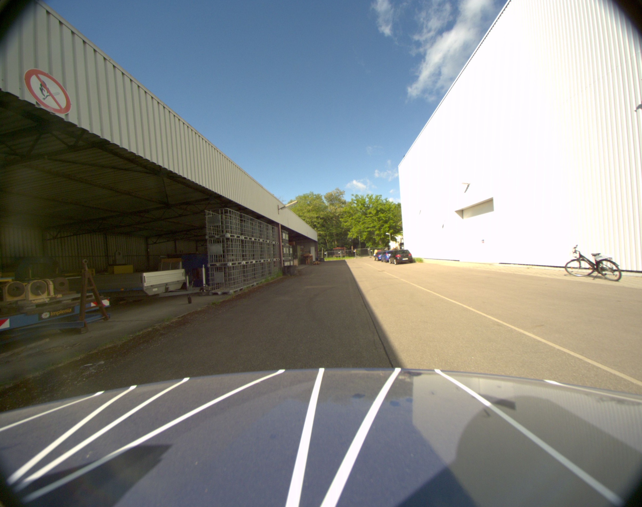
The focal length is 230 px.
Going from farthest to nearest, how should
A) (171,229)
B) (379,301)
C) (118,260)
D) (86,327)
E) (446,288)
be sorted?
(171,229) > (118,260) > (446,288) > (379,301) > (86,327)

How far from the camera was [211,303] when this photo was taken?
323 inches

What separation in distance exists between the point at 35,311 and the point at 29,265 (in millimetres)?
14961

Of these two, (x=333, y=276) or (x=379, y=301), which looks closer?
(x=379, y=301)

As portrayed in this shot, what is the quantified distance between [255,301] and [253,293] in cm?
154

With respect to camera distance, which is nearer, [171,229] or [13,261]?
[13,261]

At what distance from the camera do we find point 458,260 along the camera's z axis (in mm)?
19442

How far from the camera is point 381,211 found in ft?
170

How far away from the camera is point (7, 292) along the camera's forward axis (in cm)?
476

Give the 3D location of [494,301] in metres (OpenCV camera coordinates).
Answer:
(5.11, 1.34, 6.70)

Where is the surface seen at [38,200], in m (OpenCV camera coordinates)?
(-12.41, -2.44, 9.87)

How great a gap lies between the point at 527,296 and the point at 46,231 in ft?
81.8

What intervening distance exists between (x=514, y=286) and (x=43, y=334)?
1272 cm

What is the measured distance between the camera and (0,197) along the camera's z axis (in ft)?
30.6

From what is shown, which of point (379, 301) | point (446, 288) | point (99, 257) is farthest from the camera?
point (99, 257)

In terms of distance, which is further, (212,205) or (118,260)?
(118,260)

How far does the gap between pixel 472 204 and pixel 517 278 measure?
874cm

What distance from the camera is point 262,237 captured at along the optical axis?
45.6 feet

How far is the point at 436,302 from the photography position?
711 centimetres

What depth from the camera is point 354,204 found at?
5676cm

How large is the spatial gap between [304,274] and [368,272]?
16.8 feet

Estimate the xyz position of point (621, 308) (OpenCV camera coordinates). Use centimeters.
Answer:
(682, 118, 514)

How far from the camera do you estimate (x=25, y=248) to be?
44.2 feet
